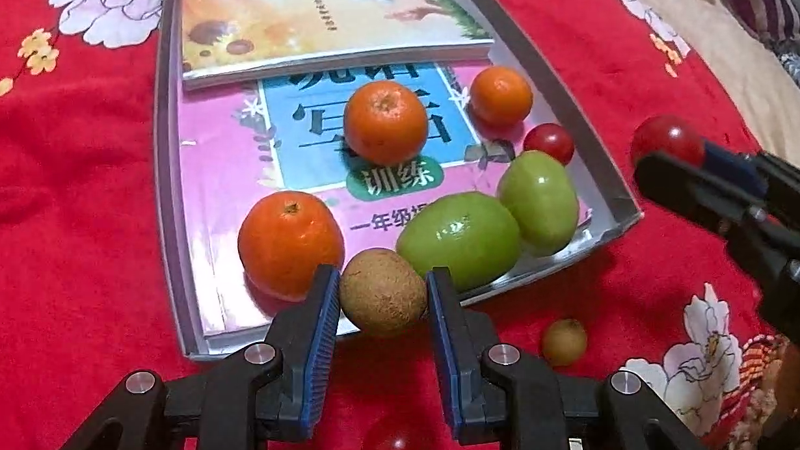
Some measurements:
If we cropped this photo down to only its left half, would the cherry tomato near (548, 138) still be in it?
No
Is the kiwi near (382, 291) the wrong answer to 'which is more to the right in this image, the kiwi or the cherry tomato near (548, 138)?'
Yes
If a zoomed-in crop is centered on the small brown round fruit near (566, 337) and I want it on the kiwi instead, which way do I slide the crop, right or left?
Left
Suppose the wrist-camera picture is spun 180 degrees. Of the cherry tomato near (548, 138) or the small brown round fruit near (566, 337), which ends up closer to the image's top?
The small brown round fruit
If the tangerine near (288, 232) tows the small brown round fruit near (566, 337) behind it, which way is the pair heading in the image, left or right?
Left
